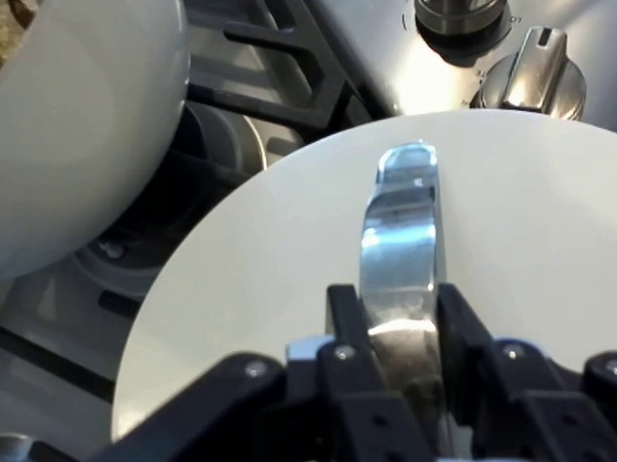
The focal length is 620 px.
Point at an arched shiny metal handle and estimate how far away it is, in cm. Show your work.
Location: (413, 364)
Opposite edges: (361, 301), (435, 297)
Size in pixels = √((435 − 361)² + (301 − 297)²) = 74 px
Actual size ≈ 1.8 cm
Depth = focal length × actual size ÷ size in pixels = 620 × 1.8 ÷ 74 = 15.1 cm
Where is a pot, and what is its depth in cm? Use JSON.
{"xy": [25, 179], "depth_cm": 20.5}
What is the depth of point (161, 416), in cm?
10.5
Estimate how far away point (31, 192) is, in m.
0.211
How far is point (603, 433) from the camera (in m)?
0.094
